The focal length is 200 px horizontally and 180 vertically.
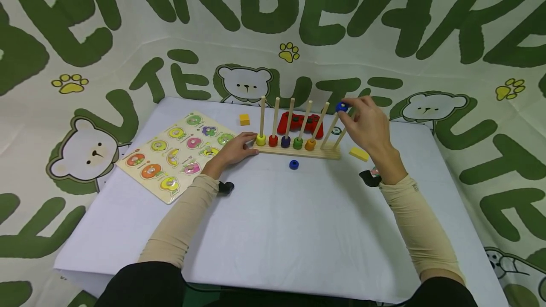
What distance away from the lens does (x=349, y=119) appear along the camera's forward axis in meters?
0.413

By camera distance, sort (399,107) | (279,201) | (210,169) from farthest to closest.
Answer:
(399,107) > (279,201) > (210,169)

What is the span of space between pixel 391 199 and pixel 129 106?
74.7cm

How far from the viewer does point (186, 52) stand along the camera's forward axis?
57.8 cm

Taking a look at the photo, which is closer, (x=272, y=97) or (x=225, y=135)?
(x=225, y=135)

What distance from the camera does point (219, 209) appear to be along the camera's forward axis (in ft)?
1.671

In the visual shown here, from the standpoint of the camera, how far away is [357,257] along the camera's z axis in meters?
0.465

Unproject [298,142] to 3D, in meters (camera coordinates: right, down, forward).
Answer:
(0.064, -0.036, 0.594)

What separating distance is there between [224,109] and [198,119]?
0.104 metres

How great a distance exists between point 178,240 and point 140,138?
420 mm

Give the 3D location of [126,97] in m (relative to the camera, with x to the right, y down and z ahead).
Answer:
(-0.435, -0.178, 0.566)

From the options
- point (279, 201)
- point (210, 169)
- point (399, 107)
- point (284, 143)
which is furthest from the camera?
point (399, 107)

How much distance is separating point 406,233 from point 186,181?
52.6 centimetres

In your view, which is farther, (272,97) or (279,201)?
(272,97)

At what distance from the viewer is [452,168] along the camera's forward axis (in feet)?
2.127

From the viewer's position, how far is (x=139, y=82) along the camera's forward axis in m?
0.561

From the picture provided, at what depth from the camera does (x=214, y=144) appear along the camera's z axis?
61.7cm

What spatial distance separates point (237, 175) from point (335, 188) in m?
0.286

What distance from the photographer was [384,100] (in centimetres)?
66.5

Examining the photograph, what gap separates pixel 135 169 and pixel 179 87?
0.343m

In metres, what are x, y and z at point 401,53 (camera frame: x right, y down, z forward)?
(0.317, -0.286, 0.507)

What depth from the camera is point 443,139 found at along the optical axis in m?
0.695

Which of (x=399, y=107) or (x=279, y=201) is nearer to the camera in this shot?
(x=279, y=201)
